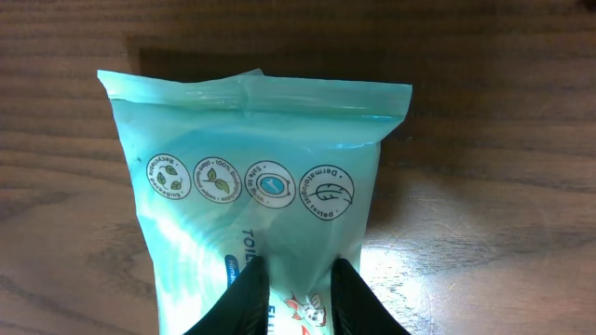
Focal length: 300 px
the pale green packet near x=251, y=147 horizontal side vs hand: Left
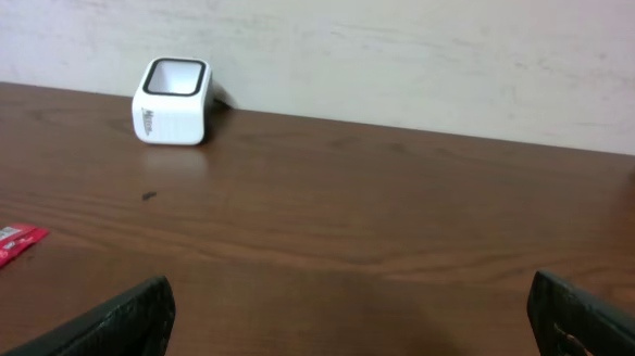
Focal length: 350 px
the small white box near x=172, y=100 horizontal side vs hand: Left
